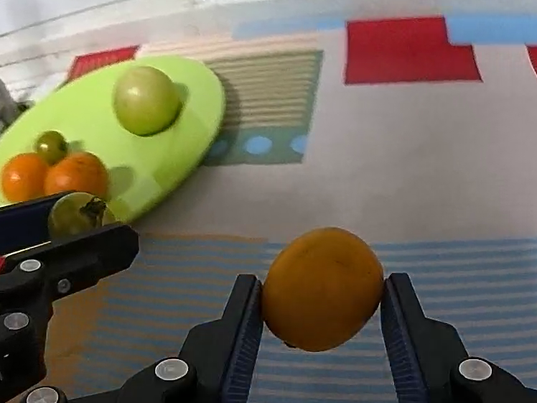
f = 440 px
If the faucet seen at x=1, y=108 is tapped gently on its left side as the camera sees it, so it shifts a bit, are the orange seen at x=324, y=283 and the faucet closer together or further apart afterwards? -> closer together
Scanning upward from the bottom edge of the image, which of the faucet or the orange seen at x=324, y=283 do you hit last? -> the faucet
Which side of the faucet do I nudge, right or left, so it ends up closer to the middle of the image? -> left
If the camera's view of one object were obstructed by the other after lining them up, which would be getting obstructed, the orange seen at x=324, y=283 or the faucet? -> the faucet
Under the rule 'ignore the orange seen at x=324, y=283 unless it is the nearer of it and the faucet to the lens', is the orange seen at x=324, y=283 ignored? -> no
